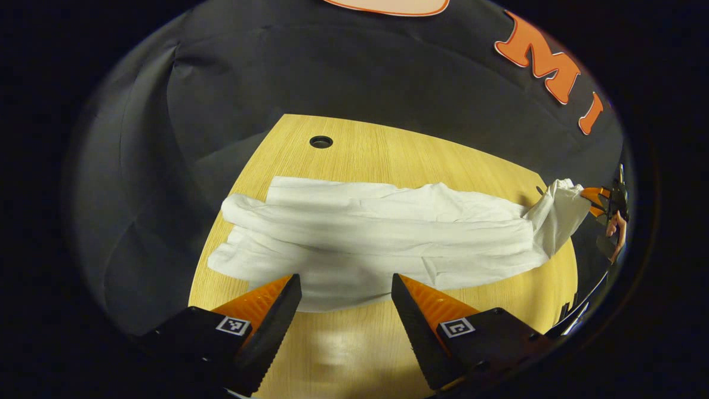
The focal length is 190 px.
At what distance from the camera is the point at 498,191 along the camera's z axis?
1.438 feet

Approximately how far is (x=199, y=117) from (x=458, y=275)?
58.4 cm

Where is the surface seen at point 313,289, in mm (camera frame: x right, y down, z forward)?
(-49, 125, 205)

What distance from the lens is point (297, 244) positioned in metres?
0.242

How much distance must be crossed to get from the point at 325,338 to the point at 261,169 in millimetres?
349

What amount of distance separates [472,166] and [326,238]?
19.15 inches

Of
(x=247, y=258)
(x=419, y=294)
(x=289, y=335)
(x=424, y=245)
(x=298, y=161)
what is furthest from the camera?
(x=298, y=161)

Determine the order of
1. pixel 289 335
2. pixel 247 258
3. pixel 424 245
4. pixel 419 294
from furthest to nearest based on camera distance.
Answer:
1. pixel 424 245
2. pixel 247 258
3. pixel 289 335
4. pixel 419 294

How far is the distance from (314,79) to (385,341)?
611 mm

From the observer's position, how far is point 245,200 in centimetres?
25.3

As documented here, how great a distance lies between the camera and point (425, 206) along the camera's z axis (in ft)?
1.086

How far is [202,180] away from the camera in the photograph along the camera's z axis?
36.1cm

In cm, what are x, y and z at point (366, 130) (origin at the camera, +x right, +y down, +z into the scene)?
(3.5, -22.2, 51.0)

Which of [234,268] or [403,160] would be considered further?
[403,160]

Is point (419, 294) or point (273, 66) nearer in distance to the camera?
point (419, 294)

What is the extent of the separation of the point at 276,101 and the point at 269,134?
0.123m

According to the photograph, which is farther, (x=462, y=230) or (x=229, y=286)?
(x=462, y=230)

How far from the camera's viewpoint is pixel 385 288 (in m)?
0.219

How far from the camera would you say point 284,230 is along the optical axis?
0.243 meters

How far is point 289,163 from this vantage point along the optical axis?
0.370 m

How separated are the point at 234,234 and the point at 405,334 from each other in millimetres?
287

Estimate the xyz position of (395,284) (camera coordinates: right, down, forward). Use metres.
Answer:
(0.034, 0.078, 0.138)

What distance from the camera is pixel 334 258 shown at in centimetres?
23.8
